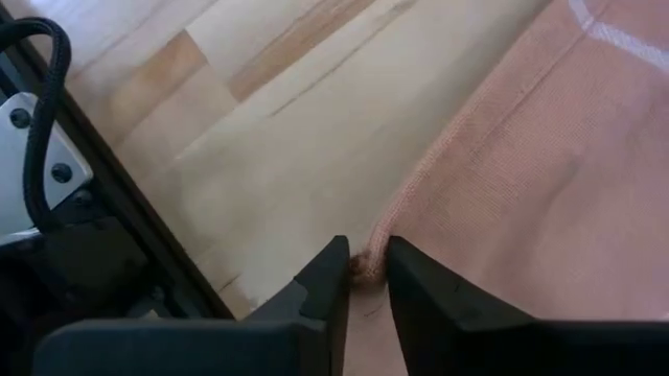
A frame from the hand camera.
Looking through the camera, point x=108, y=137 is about 0.178 m away.
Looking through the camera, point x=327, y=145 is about 0.167 m away.
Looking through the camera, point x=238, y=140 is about 0.172 m away.
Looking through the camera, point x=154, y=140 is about 0.176 m away.
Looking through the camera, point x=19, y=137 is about 0.153 m away.
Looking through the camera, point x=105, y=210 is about 0.157 m away.
